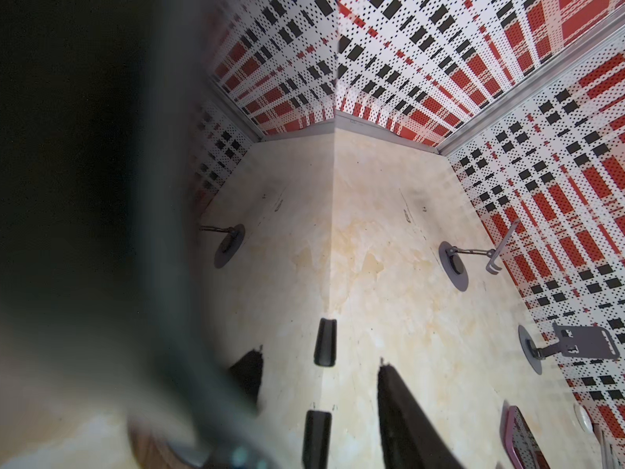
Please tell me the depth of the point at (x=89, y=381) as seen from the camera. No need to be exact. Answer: about 14 centimetres
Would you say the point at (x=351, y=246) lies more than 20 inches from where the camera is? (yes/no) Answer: no
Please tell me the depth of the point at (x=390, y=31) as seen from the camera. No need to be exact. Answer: about 37 centimetres
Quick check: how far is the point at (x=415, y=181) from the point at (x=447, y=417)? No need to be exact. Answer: about 36 centimetres
